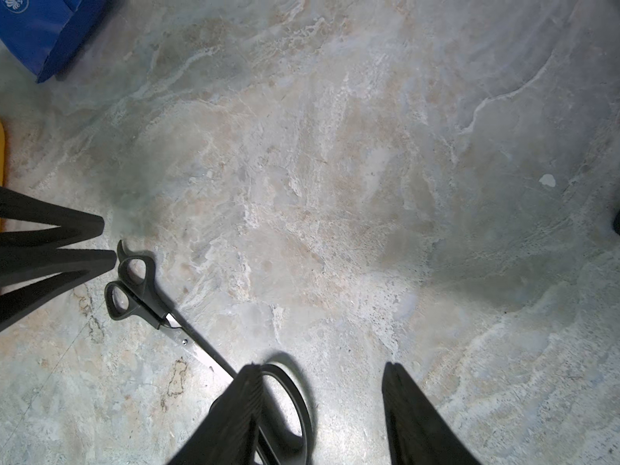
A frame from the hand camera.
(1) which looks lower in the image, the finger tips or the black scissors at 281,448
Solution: the black scissors at 281,448
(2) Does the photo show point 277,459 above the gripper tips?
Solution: no
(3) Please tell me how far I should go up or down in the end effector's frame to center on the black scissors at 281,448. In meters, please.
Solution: 0.114 down
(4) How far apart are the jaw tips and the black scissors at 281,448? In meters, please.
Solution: 0.122
